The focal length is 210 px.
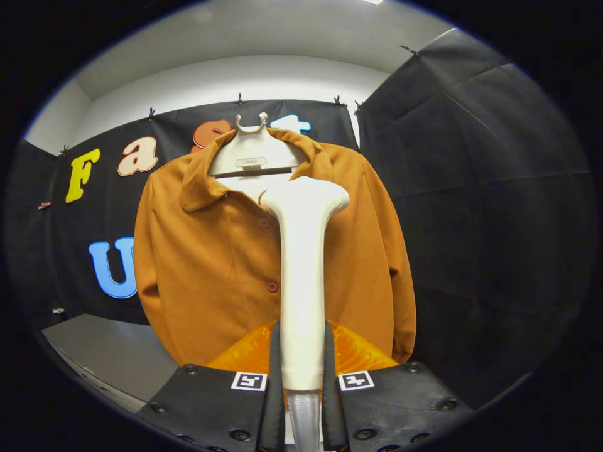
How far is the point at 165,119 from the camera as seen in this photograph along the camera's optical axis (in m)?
0.761

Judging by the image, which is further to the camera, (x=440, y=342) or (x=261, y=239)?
(x=440, y=342)

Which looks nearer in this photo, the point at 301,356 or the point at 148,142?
the point at 301,356

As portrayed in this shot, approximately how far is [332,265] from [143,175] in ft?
3.084

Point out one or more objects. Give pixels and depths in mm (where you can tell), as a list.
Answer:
- grey tabletop [104,358]
- ribbed hose [305,417]
- pale hanger [253,154]
- orange-brown buttoned shirt [211,251]: 261 mm

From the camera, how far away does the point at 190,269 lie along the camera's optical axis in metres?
0.250

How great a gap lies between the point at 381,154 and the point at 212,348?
1024mm

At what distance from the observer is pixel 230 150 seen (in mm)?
310

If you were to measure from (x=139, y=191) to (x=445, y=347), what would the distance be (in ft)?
4.538

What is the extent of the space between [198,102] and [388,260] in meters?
1.236

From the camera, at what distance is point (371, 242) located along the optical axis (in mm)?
293

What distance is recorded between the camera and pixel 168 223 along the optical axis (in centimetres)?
26.0

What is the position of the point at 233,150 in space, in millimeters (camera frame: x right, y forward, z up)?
(-114, 310, 146)

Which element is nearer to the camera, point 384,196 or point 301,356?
point 301,356

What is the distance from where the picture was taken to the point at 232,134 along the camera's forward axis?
31.5cm

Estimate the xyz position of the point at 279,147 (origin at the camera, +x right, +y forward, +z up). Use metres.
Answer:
(-0.036, 0.317, 0.150)

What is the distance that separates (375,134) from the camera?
0.918 metres

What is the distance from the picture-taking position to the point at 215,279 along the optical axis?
0.252 meters
